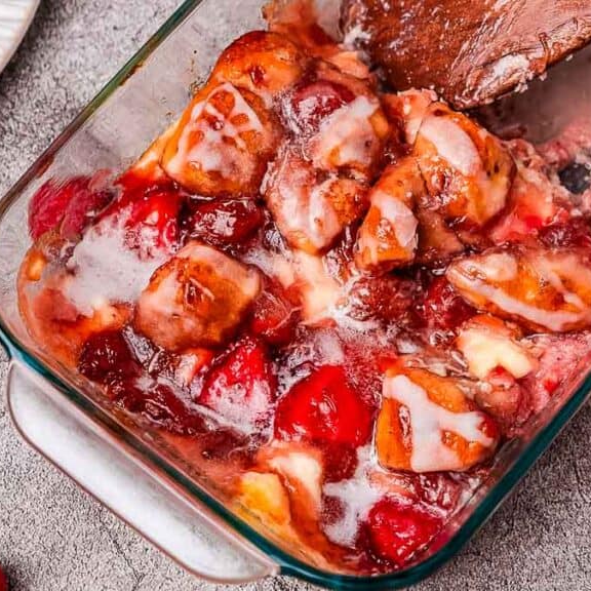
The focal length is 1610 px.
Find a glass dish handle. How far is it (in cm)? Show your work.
Position in the image: (127, 482)
Endpoints: (7, 386), (255, 580)
Size in pixels = sqrt((255 - 7)^2 + (580 - 386)^2) = 315 px
Actual size ≈ 11.7 cm
Depth = focal length * actual size / size in pixels = 1610 * 11.7 / 315 = 59.8 cm
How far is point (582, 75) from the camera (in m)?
0.696
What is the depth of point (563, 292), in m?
0.616
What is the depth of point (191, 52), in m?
0.658
